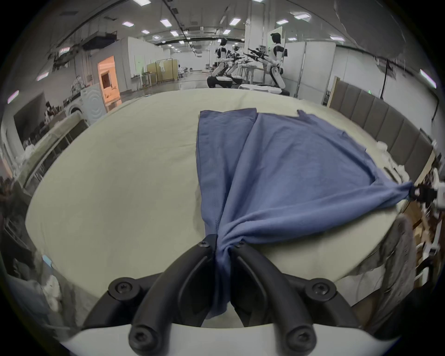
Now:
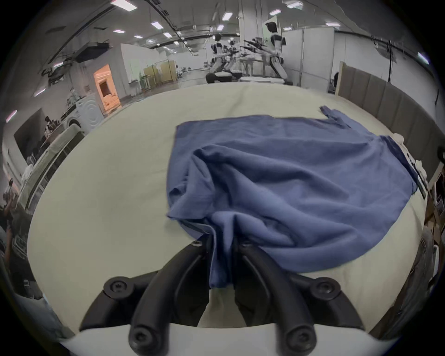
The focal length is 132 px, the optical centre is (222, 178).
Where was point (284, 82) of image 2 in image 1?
[281, 92]
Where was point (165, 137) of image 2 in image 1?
[184, 125]
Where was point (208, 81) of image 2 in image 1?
[209, 84]
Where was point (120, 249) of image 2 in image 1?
[157, 185]
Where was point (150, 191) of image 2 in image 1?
[179, 153]
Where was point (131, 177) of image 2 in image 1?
[162, 147]
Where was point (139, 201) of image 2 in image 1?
[172, 158]
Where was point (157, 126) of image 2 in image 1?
[175, 117]
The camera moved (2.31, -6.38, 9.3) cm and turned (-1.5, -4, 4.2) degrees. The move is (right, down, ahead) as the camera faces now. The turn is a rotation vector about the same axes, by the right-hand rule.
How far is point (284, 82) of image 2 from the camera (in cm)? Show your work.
In image 1: (281, 92)
Lens distortion: too large to triangulate
Depth by eye ~ 176.7 cm
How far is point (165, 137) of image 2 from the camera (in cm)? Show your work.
In image 1: (184, 125)
Lens distortion: too large to triangulate
Depth by eye ~ 23.9 cm
